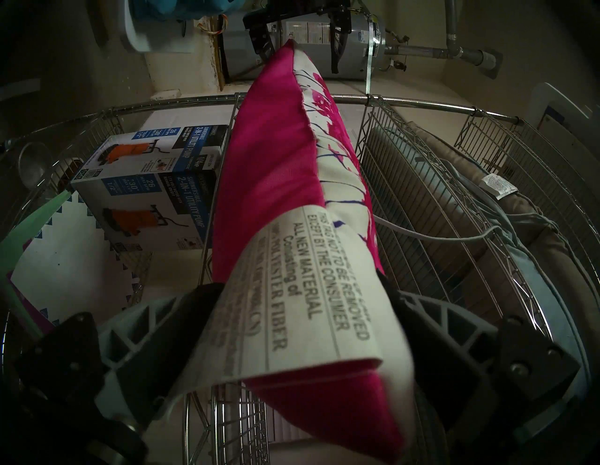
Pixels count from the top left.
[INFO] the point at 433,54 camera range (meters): 1.9
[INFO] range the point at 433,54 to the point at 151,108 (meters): 2.6
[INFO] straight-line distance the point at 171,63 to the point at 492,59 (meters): 2.9
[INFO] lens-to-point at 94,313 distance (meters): 0.4
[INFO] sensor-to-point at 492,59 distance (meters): 1.7
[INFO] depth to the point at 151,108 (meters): 0.5
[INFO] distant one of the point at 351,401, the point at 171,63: point at 171,63
